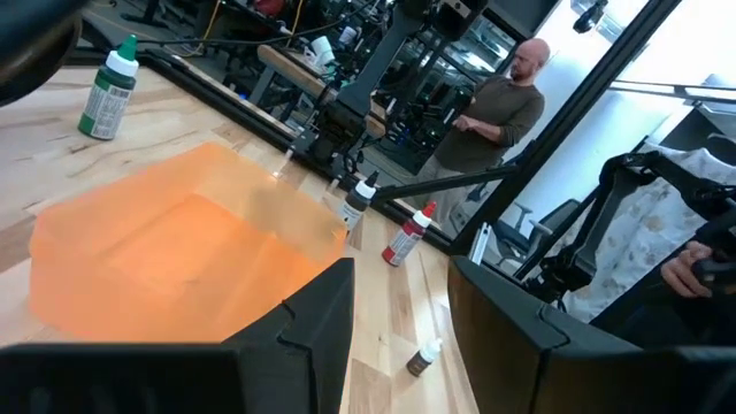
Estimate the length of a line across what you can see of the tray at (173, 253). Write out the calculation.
True size ≈ 28.4 cm
Edge pixels: (33, 314), (313, 200)
Size in the image = √((313 - 33)² + (314 - 200)²) = 302 px
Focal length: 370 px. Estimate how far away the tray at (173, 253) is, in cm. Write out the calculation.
Depth = focal length · true size / size in the image = 370 · 28.4 / 302 = 34.8 cm
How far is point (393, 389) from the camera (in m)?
0.387
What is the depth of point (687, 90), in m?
3.377
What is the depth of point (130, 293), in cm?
22.1
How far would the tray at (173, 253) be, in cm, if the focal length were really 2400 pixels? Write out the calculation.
Depth = focal length · true size / size in the image = 2400 · 28.4 / 302 = 225.7 cm
